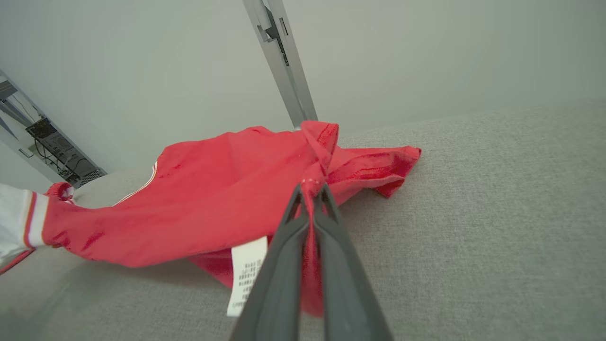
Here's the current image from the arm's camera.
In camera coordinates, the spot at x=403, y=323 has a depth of 5.5 in.
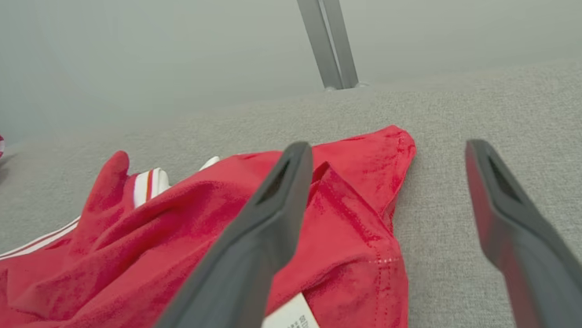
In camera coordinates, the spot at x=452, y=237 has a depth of 9.3 in.
